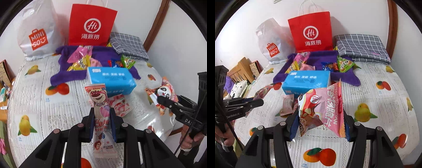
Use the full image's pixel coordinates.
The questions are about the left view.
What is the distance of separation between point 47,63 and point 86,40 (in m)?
0.232

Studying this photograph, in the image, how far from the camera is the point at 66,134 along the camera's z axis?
0.064 meters

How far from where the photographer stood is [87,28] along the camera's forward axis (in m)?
0.299

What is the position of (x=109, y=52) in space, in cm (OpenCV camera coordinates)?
(4.2, -22.0, 42.7)

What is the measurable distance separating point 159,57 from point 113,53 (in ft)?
1.614

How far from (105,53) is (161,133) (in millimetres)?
482

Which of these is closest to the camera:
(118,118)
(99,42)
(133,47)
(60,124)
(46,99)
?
(118,118)

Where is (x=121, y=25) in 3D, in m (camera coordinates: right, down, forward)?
(0.141, -0.471, 0.431)

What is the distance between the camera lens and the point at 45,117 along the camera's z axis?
0.554 feet

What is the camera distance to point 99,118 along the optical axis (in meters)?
0.099

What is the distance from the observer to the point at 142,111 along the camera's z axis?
0.841ft

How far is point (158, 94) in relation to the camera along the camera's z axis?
0.477 ft

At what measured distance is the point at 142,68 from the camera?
44.9cm

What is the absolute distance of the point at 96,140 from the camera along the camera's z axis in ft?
0.286

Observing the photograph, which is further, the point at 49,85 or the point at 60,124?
the point at 49,85

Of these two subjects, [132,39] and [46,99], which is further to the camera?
[132,39]

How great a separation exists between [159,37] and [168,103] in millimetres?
730

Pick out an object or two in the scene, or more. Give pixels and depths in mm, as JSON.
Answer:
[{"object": "desk", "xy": [39, 77], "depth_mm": 233}]
